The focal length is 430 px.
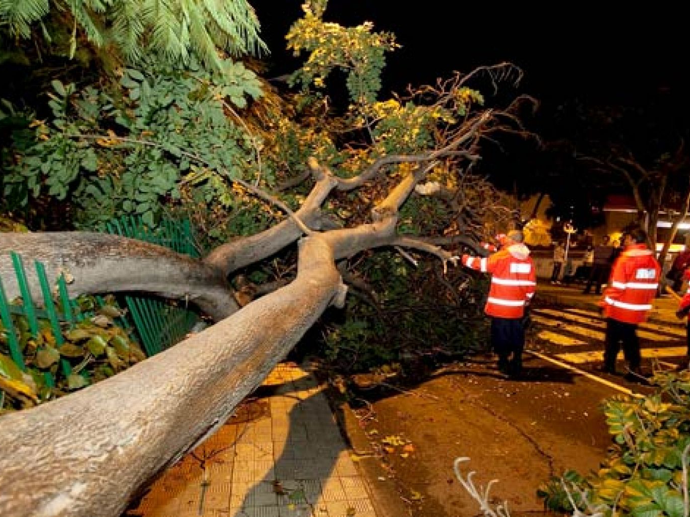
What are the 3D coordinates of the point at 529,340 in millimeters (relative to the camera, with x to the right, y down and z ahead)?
(3285, 1465, 7732)

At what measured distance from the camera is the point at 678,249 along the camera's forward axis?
21.0 m

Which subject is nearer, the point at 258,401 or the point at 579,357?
the point at 258,401

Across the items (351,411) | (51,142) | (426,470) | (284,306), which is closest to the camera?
(284,306)

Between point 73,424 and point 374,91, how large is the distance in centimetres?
582

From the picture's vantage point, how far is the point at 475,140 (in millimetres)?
6163

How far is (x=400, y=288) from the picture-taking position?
6465mm

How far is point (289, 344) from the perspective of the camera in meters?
2.23

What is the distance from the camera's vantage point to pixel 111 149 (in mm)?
3702

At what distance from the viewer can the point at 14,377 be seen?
4.61 ft

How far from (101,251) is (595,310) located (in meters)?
12.1

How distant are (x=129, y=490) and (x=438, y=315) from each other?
6.25m

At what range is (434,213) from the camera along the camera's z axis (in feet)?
21.1

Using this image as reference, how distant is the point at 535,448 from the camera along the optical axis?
4241 mm

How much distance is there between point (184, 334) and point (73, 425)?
2.85 metres

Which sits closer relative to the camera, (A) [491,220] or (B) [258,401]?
(B) [258,401]

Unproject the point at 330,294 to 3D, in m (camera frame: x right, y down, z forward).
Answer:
(-0.10, 0.24, 2.87)

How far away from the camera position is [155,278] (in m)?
2.27

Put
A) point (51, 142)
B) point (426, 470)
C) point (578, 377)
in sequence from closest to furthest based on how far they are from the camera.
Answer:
point (51, 142) → point (426, 470) → point (578, 377)

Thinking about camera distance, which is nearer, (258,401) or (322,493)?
(322,493)

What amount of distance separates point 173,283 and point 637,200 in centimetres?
1765

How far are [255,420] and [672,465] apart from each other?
3.56 m

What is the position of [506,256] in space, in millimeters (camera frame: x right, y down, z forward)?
(2148, -20, 5756)
